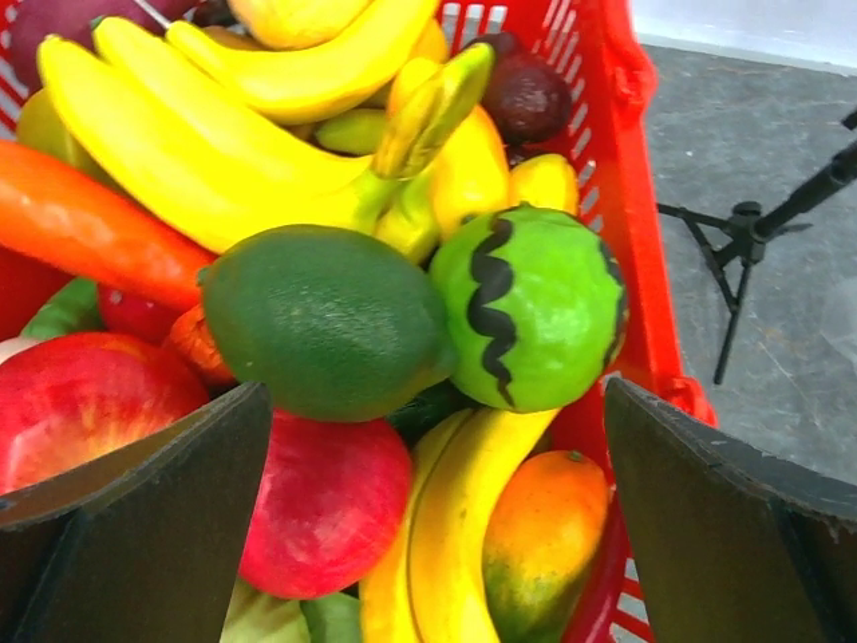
If the red round toy fruit at pixel [332, 494] drifted to the left in the image and the carrot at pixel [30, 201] didn't move, would the two get closer horizontally?
Yes

Suppose the right side of the image were blacked out. Would the carrot be hidden?
No

If pixels are streamed from the bottom row upward, does the carrot arrive after the red round toy fruit at pixel [332, 494]?
Yes

